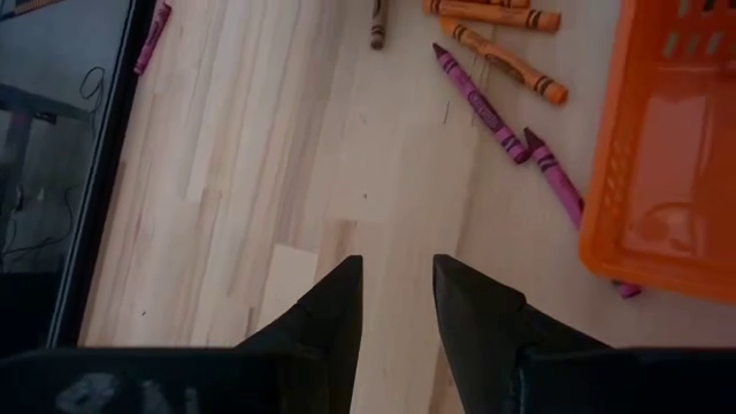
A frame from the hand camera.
Say the depth of the surface at (619, 324). (in mm)
166 millimeters

Which is the closer of the two, the surface at (154, 286) or the surface at (436, 355)?
The surface at (436, 355)

Camera-to-surface at (155, 197) range? (in mm)
356 millimeters

Tell me how far it is between the surface at (155, 197) and the surface at (619, 324). (in mm)
377 millimeters

What is the depth value of the surface at (539, 199)? (in mm)
190 millimeters

The surface at (539, 199) from the surface at (199, 38), distance? (in mm)
348 millimeters

